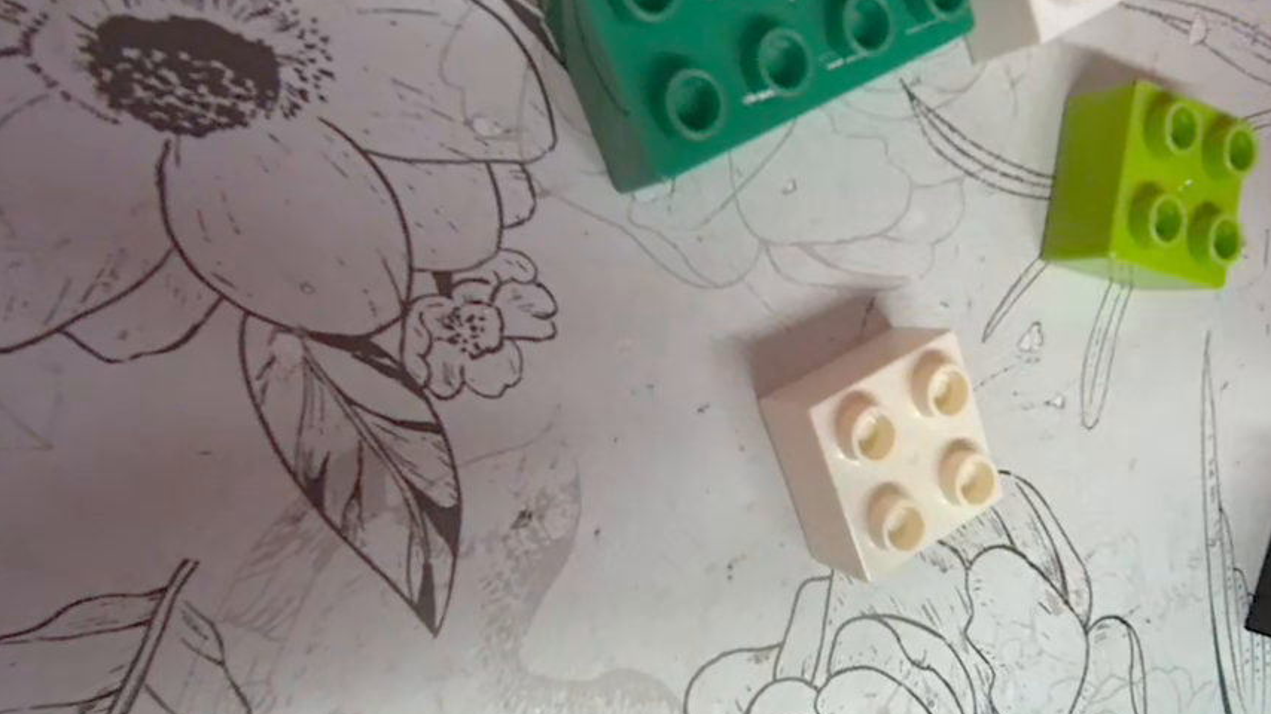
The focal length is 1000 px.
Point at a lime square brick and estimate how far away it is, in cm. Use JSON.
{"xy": [1158, 159], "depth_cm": 18.9}
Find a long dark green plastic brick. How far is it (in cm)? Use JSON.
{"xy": [741, 11], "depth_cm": 15.0}
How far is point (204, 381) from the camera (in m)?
0.142
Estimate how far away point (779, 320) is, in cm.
18.0
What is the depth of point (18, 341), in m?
0.133
